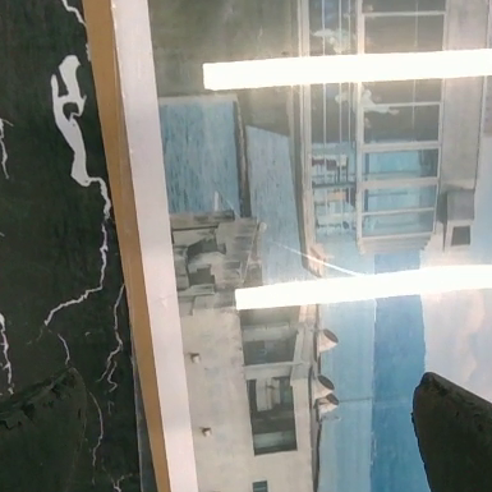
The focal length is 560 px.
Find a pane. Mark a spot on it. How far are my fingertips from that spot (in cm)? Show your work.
Where the fingertips would meet: pixel (247, 378), depth: about 14.9 cm
Pane: pixel (387, 165), depth: about 24.9 cm
Ahead = object depth - fingertip depth = 24.9 - 14.9 = 10.0 cm
Right of the fingertips: about 6.2 cm
Down from the fingertips: about -8.4 cm
Distance = sqrt(ahead^2 + right^2 + down^2) = sqrt(10.0^2 + 6.2^2 + (-8.4)^2) = 14.5 cm
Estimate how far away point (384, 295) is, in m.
0.270
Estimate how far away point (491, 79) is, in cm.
24.2
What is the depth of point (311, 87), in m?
0.235
